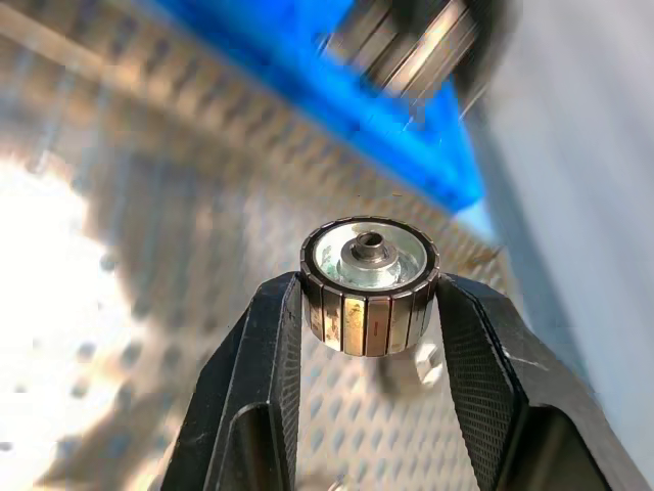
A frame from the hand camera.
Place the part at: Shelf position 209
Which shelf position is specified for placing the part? Shelf position 209
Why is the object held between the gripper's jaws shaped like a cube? It is not a cube; it is cylindrical.
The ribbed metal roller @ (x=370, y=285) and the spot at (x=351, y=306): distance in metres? 0.007
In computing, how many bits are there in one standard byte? Eight bits
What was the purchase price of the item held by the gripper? The photo cannot show its price.
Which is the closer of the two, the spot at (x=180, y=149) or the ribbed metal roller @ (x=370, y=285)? ribbed metal roller @ (x=370, y=285)
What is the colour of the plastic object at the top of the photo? The plastic object at the top is bright blue.
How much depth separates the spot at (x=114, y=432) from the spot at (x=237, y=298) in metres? 0.058
